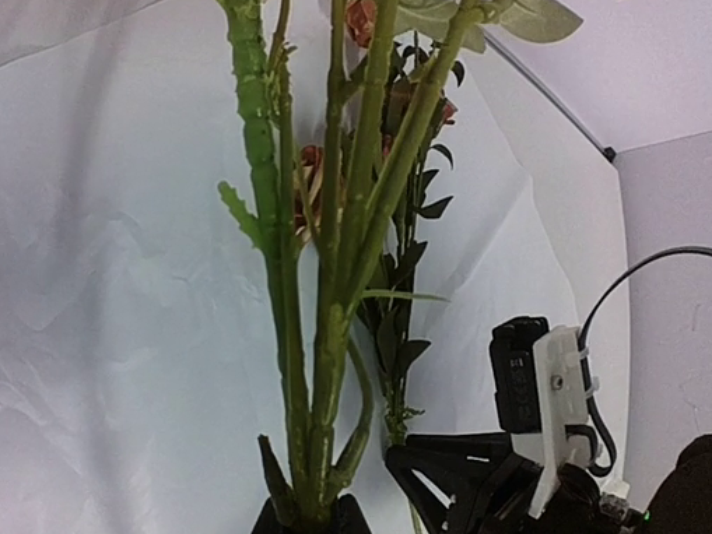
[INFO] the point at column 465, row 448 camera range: 0.270 m
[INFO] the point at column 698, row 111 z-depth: 0.589 m
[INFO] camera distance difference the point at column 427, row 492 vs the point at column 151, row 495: 0.074 m
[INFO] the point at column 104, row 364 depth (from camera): 0.182 m
